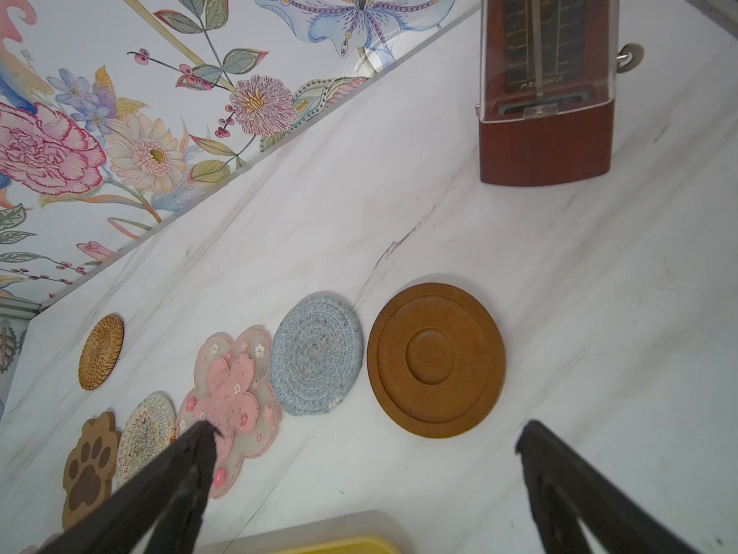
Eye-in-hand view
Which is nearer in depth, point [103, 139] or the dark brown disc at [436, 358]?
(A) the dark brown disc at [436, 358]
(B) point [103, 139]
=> A
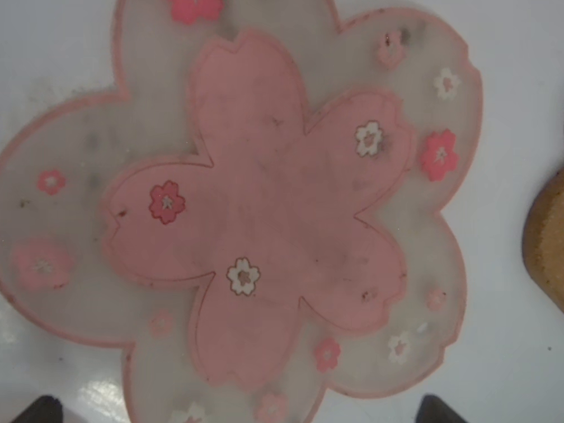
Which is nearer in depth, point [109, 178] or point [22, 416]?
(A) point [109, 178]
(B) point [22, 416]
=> B
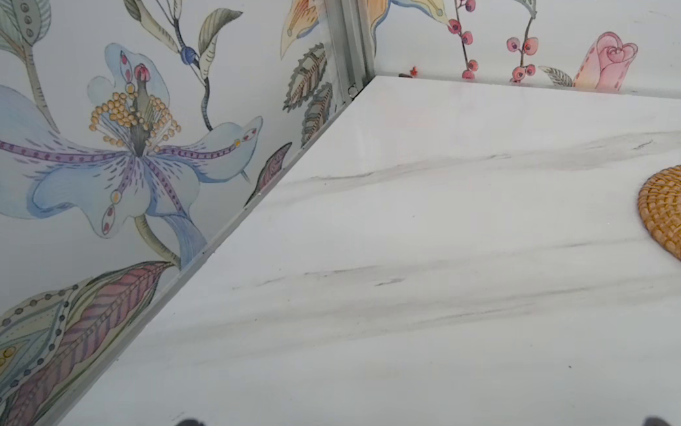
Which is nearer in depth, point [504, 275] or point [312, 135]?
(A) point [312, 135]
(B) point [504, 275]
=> B
